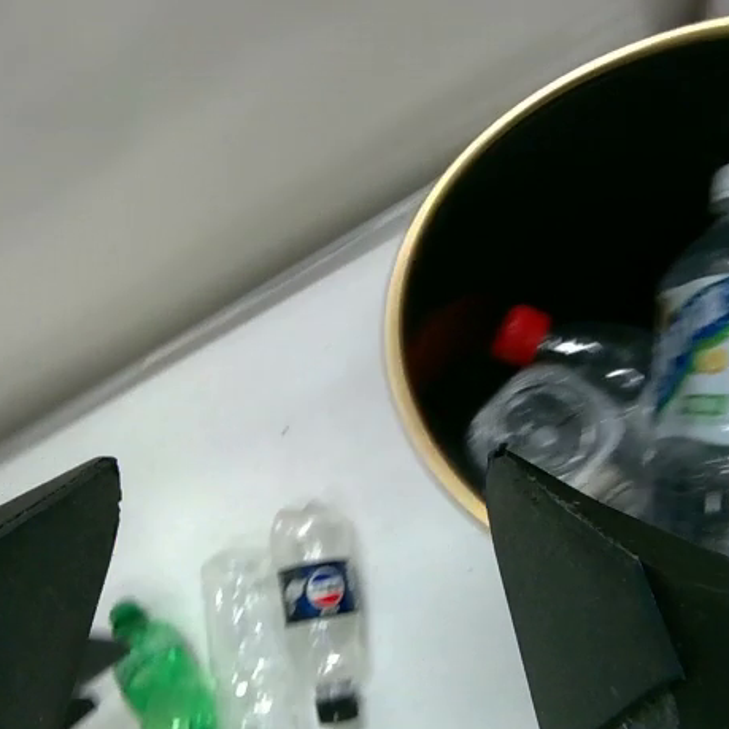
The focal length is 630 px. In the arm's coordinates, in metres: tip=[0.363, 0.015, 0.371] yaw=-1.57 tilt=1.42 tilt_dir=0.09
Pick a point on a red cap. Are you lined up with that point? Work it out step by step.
Red cap: pixel (523, 329)
Where the gripper would land, going straight down: (572, 640)
Error right in the picture ≈ 0.032 m (as if seen from straight overhead; perspective puts the point's pixel left of the landing spot)
Error up in the picture ≈ 0.129 m
Picture right, in the arm's axes = (cos(yaw), sin(yaw)) = (cos(-1.57), sin(-1.57)) = (0.001, -1.000)
Picture up, in the arm's axes = (-sin(yaw), cos(yaw)) = (1.000, 0.001)
Move = error right · picture right + error up · picture up = 0.032 · (0.001, -1.000) + 0.129 · (1.000, 0.001) = (0.129, -0.032) m
New position = tip + move = (0.363, 0.015) + (0.129, -0.032) = (0.492, -0.017) m
Distance to move = √(0.129² + (-0.032)²) = 0.133 m
Lined up (within 0.02 m)? 0.133 ≥ 0.02, so no
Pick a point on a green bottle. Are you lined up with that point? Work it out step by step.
Green bottle: pixel (159, 675)
Where the gripper would land, going straight down: (572, 640)
Error right in the picture ≈ -0.308 m
Error up in the picture ≈ -0.012 m
Picture right, in the arm's axes = (cos(yaw), sin(yaw)) = (cos(-1.57), sin(-1.57)) = (0.001, -1.000)
Picture up, in the arm's axes = (-sin(yaw), cos(yaw)) = (1.000, 0.001)
Move = error right · picture right + error up · picture up = -0.308 · (0.001, -1.000) + (-0.012) · (1.000, 0.001) = (-0.012, 0.308) m
New position = tip + move = (0.363, 0.015) + (-0.012, 0.308) = (0.351, 0.323) m
Distance to move = √((-0.012)² + 0.308²) = 0.308 m
Lined up (within 0.02 m)? 0.308 ≥ 0.02, so no
